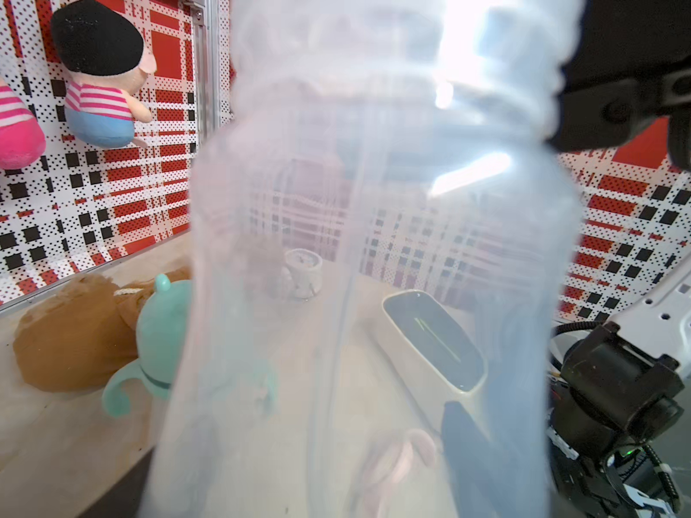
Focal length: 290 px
(1) What depth would a depth sensor at the camera report for the surface at [145, 236] (millimeters)? Answer in a sentence.
Solution: In this image, the depth of the surface at [145, 236] is roughly 630 mm.
(2) Where along the depth axis is the surface at [578, 491], counting from the camera (millimeters)? Answer in a sentence.
Solution: From the look of it, the surface at [578, 491] is 329 mm from the camera.
(3) camera to the surface at [573, 409] distance pls
Use millimeters. Answer in a sentence.
Solution: From the viewpoint of this photo, the surface at [573, 409] is 339 mm away.
(4) How far is the surface at [85, 129] from me, looking through this camera (millimeters)? Answer in a sentence.
Solution: The image puts the surface at [85, 129] at a depth of 397 mm.
(5) From where the camera sits, does the surface at [41, 271] lie nearer than the surface at [125, 80]? (yes/no)
Solution: No
(6) what's the real distance the surface at [41, 271] to the surface at [573, 409]
Use millimeters. Answer in a sentence.
Solution: Taking depth into account, the surface at [41, 271] and the surface at [573, 409] are 794 mm apart.
(7) How far is the surface at [613, 182] from where the picture was taken (millimeters)? Answer in a sentence.
Solution: The distance between the lens and the surface at [613, 182] is 541 mm.
